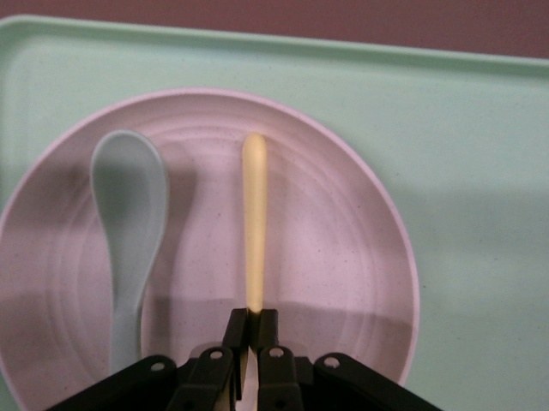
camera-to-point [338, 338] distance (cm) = 17.5
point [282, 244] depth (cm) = 17.3
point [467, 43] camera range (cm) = 16.7
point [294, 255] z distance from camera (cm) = 17.3
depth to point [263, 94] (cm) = 17.0
